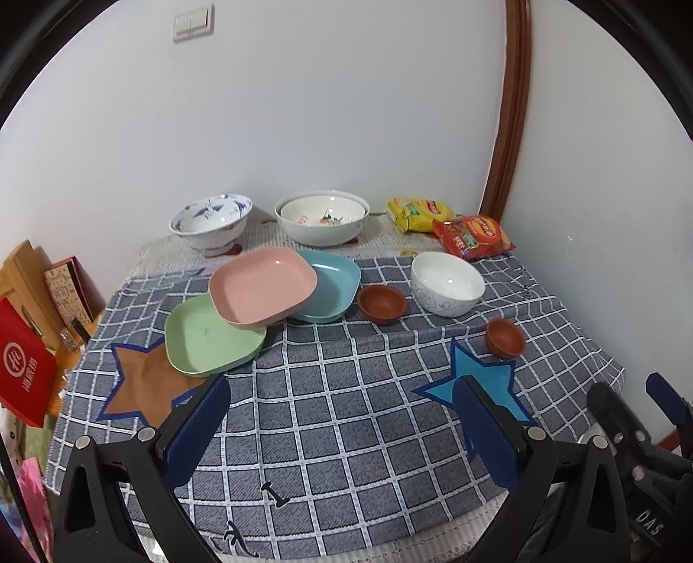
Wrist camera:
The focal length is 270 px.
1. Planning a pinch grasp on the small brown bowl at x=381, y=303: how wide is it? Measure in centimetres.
approx. 7.3 centimetres
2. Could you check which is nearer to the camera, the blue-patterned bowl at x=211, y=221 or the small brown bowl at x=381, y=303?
the small brown bowl
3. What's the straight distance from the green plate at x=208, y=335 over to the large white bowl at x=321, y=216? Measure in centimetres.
approx. 38.1 centimetres
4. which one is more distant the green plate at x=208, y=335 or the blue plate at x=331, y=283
the blue plate
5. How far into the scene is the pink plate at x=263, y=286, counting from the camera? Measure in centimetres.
approx. 37.8 centimetres
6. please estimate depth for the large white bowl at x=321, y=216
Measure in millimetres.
approx. 600 millimetres
